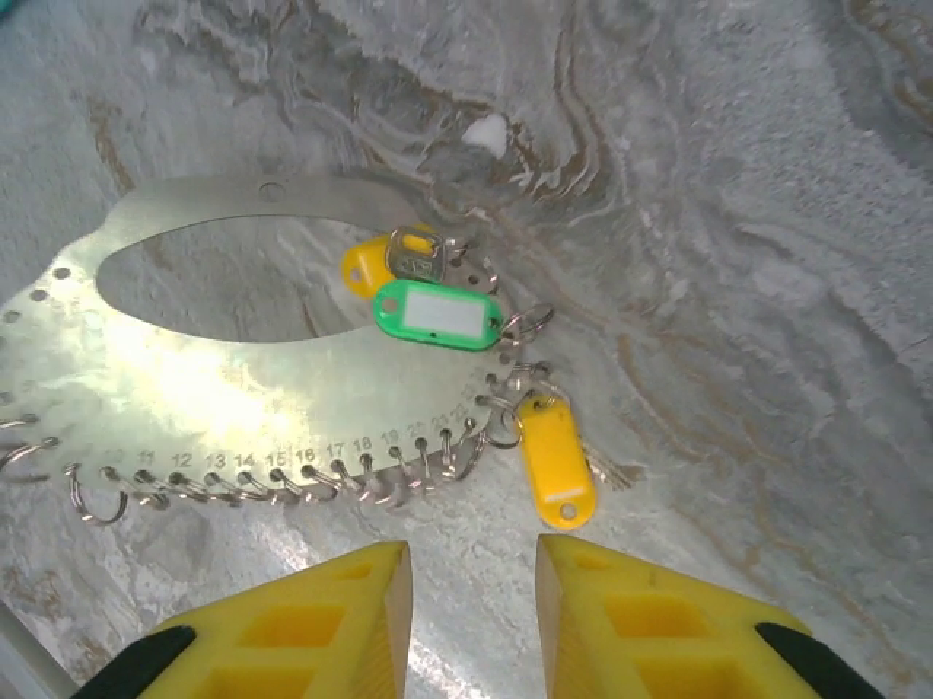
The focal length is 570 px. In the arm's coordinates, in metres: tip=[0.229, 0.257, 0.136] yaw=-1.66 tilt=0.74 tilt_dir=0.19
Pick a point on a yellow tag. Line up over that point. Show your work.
Yellow tag: pixel (551, 450)
Spot straight below the gripper: (555, 531)
Gap right in the picture ≈ 0.000 m
Gap up in the picture ≈ 0.028 m
Picture right, in the arm's axes = (cos(yaw), sin(yaw)) = (cos(-1.66), sin(-1.66)) = (-0.089, -0.996)
Picture up, in the arm's axes = (-sin(yaw), cos(yaw)) = (0.996, -0.089)
Move = gap right × picture right + gap up × picture up = 0.000 × (-0.089, -0.996) + 0.028 × (0.996, -0.089) = (0.028, -0.002) m
Goal = tip + move = (0.229, 0.257) + (0.028, -0.002) = (0.257, 0.255) m
Distance to move = √(0.028² + (-0.002)²) = 0.028 m
Lined up before the move (within 0.02 m)? 0.028 ≥ 0.02, so no
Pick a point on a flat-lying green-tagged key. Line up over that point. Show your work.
Flat-lying green-tagged key: pixel (419, 312)
Spot straight below the gripper: (555, 531)
Gap right in the picture ≈ -0.043 m
Gap up in the picture ≈ 0.079 m
Picture right, in the arm's axes = (cos(yaw), sin(yaw)) = (cos(-1.66), sin(-1.66)) = (-0.089, -0.996)
Picture up, in the arm's axes = (-sin(yaw), cos(yaw)) = (0.996, -0.089)
Move = gap right × picture right + gap up × picture up = -0.043 × (-0.089, -0.996) + 0.079 × (0.996, -0.089) = (0.083, 0.036) m
Goal = tip + move = (0.229, 0.257) + (0.083, 0.036) = (0.312, 0.293) m
Distance to move = √(0.083² + 0.036²) = 0.090 m
Lined up before the move (within 0.02 m)? 0.090 ≥ 0.02, so no
